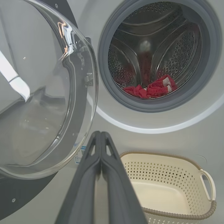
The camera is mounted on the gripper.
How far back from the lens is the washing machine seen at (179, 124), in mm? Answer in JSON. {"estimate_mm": 523}
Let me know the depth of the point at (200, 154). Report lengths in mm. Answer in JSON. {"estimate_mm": 562}
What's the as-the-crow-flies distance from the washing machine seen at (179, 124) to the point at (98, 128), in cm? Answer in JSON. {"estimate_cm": 27.3}
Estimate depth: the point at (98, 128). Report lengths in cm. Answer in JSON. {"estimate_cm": 53.8}
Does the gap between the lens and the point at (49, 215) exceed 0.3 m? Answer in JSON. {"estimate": true}
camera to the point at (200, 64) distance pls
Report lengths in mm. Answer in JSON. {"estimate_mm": 456}
